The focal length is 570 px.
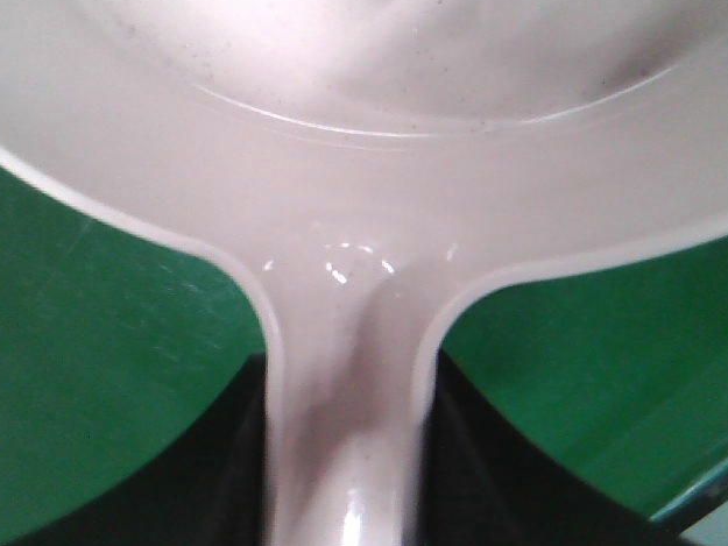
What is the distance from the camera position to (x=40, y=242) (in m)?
0.198

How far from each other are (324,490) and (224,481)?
0.012 metres

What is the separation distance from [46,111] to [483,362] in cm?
14.8

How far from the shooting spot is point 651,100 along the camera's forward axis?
0.407 ft

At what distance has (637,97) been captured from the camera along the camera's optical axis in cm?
12.9

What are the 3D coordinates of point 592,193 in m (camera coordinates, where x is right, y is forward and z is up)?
(0.046, 0.119, 0.016)

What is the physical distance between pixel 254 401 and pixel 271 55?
9.4 centimetres

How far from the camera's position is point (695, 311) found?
179 mm

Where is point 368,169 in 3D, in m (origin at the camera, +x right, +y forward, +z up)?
(0.001, 0.142, 0.026)

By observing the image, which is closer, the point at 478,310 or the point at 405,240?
the point at 405,240

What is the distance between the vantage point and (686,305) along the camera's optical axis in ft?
0.586

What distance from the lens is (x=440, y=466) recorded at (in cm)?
7.8

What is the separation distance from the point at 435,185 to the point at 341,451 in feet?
0.208

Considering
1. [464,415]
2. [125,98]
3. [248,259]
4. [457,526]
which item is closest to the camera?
[457,526]

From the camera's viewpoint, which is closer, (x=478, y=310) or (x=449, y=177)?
(x=449, y=177)

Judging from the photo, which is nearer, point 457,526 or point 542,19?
point 457,526

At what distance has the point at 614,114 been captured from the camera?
0.433 feet

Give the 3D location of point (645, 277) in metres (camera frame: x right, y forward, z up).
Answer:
(0.084, 0.176, -0.001)

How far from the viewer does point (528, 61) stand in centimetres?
14.2

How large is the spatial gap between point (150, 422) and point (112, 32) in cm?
15.0

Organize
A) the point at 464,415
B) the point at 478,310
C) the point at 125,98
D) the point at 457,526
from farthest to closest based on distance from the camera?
1. the point at 478,310
2. the point at 125,98
3. the point at 464,415
4. the point at 457,526

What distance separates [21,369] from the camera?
22.6 cm
